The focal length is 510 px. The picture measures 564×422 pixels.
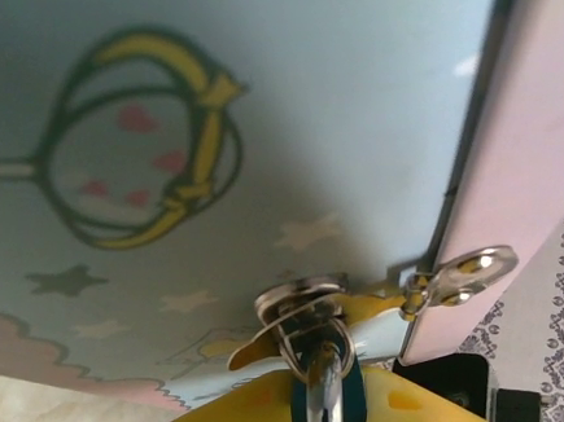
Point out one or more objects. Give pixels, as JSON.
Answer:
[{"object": "blue-teal padlock", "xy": [349, 396]}]

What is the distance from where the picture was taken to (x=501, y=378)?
2.159 feet

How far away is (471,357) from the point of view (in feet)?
0.669

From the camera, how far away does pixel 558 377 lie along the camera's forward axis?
642mm

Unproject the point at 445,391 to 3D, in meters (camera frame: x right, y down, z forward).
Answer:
(0.066, 0.073, 0.200)

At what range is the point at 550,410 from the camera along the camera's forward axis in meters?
0.631

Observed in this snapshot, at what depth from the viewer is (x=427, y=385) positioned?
20.5 cm

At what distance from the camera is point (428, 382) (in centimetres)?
20.5

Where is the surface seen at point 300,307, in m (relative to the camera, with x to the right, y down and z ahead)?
(0.003, 0.014, 0.075)

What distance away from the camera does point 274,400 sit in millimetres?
78

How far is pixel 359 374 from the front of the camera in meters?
0.084
